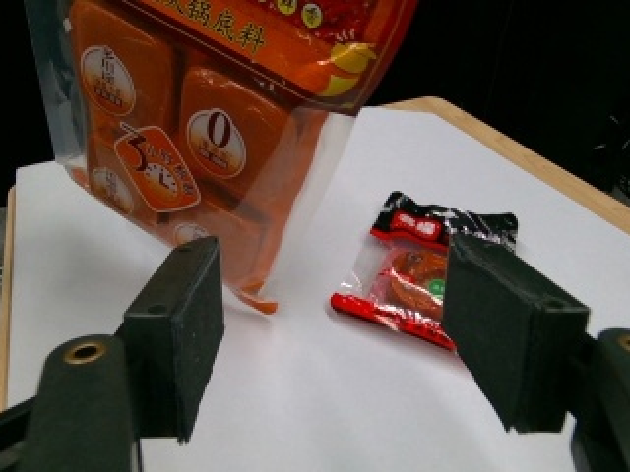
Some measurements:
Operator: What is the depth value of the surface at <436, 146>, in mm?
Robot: 514 millimetres
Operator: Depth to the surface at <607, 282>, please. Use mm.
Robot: 354 millimetres
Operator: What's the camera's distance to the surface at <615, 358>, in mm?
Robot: 63 millimetres
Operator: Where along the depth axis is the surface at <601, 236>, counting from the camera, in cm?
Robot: 39.7 centimetres
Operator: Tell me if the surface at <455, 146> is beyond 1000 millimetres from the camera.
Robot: no
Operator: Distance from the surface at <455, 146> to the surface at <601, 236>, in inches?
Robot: 7.3 inches
